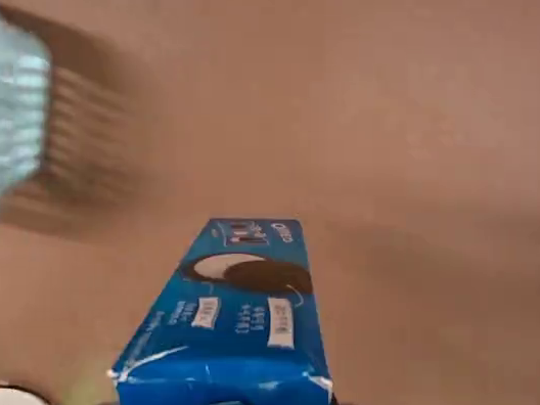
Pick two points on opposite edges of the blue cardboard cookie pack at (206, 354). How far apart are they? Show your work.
Real size ≈ 5.0 cm
Endpoints: (122, 354), (323, 354)
Size in pixels = 323 - 122 = 201 px
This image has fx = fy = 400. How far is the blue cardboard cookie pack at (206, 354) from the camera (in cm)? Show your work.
Depth = focal length · real size / size in pixels = 400 · 5.0 / 201 = 10.0 cm
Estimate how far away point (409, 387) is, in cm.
65.5
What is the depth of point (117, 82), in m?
0.468
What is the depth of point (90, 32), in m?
0.448
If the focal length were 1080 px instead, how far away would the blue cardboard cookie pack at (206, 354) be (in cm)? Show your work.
Depth = focal length · real size / size in pixels = 1080 · 5.0 / 201 = 26.9 cm
